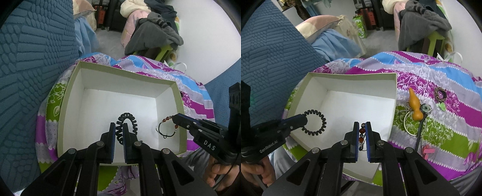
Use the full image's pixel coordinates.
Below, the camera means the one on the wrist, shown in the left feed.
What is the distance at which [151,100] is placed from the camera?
29.9cm

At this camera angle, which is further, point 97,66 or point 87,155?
point 97,66

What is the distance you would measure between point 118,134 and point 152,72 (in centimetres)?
30.9

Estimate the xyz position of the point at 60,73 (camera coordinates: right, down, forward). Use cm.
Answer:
(-13.3, -6.4, 17.5)

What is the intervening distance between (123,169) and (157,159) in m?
0.184

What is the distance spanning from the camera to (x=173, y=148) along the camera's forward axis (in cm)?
18.0

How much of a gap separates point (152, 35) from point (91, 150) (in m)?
0.783

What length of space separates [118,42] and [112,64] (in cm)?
108.2

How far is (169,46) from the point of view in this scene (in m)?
0.561

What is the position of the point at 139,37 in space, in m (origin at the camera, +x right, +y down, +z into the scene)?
(0.178, -0.553, 0.648)

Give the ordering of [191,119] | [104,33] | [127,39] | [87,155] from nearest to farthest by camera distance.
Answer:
[87,155] → [191,119] → [127,39] → [104,33]

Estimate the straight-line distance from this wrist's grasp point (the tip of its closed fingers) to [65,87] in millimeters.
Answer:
105

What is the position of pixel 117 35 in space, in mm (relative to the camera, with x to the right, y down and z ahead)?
(-16, -1032, 1194)

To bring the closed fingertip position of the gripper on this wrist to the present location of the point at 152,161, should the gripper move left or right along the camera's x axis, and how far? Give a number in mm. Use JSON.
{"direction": "right", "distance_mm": 25}

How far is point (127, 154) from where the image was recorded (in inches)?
2.73

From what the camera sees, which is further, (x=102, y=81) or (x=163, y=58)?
(x=163, y=58)

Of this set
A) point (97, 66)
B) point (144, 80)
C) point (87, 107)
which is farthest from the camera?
point (87, 107)

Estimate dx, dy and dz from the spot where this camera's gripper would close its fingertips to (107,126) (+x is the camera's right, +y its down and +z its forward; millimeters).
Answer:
(-29, 33, 107)

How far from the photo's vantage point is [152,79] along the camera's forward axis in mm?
198

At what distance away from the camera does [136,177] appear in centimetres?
20.1

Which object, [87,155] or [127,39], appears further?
[127,39]

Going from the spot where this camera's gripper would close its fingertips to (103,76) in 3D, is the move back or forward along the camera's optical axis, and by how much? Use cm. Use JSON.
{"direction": "forward", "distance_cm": 7.5}

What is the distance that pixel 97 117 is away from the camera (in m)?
0.240

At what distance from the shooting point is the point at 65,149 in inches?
4.59

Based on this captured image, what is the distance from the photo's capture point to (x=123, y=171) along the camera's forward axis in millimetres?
190

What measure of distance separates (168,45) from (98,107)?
69.7 cm

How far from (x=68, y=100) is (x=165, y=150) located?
158mm
